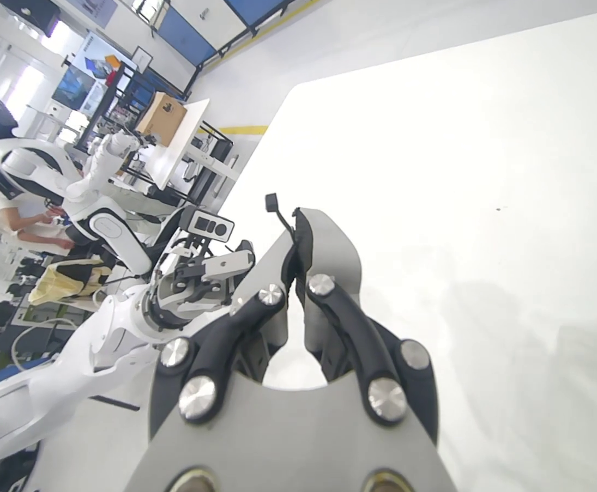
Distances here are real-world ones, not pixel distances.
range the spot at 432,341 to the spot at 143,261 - 190.5 centimeters
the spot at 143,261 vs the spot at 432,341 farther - the spot at 143,261
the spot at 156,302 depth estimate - 28.4 centimeters
